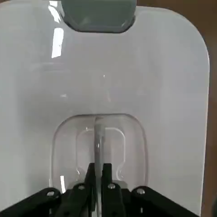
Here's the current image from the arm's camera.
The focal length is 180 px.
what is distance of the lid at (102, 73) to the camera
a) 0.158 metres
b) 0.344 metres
a
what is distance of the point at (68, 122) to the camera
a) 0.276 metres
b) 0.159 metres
b
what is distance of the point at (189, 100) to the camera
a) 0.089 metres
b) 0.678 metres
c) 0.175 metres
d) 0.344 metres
c
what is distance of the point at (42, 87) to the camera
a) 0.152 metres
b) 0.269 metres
a
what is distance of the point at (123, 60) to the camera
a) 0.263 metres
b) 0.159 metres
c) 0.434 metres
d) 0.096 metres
b
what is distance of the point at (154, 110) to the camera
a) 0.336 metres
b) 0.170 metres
b
